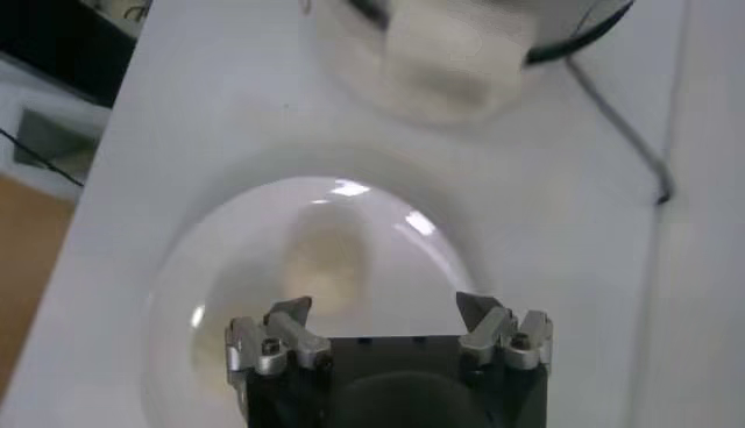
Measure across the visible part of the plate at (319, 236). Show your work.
Actual size ≈ 28.9 cm
Edge pixels: (146, 351), (437, 227)
Apparent size = √((437 − 146)² + (351 − 227)²) = 316 px
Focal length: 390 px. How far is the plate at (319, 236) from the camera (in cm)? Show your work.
Distance = focal length × actual size ÷ apparent size = 390 × 28.9 ÷ 316 = 35.7 cm
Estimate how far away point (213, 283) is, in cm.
35.9
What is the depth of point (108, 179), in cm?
36.8
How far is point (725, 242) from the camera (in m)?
0.439
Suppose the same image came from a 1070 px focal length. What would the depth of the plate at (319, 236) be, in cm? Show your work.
Distance = focal length × actual size ÷ apparent size = 1070 × 28.9 ÷ 316 = 97.9 cm
